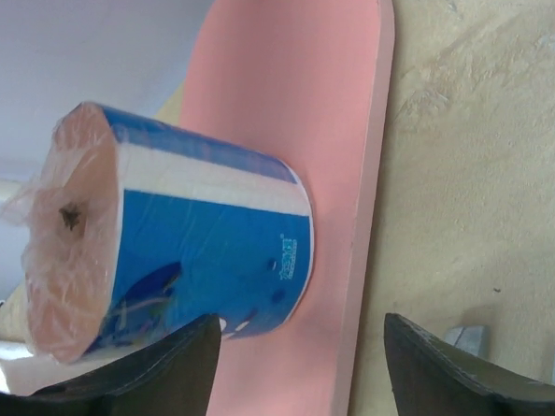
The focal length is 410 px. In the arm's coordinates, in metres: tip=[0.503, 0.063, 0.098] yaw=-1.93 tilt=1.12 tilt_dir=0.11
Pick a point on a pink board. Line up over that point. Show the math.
Pink board: at (285, 93)
Where the gripper would land: (410, 311)
Gap right in the image ≈ -0.057 m
Gap up in the image ≈ 0.128 m
Image right, in the arm's axes = (cos(yaw), sin(yaw)) = (cos(-1.93), sin(-1.93)) = (-0.352, -0.936)
Image up, in the arm's axes = (-sin(yaw), cos(yaw)) = (0.936, -0.352)
Move = gap right × image right + gap up × image up = -0.057 × (-0.352, -0.936) + 0.128 × (0.936, -0.352) = (0.140, 0.008) m
Goal = tip + move = (0.503, 0.063) + (0.140, 0.008) = (0.643, 0.071) m
Distance to move = √(0.140² + 0.008²) = 0.140 m
Lined up before moving (within 0.02 m)? 0.140 ≥ 0.02, so no
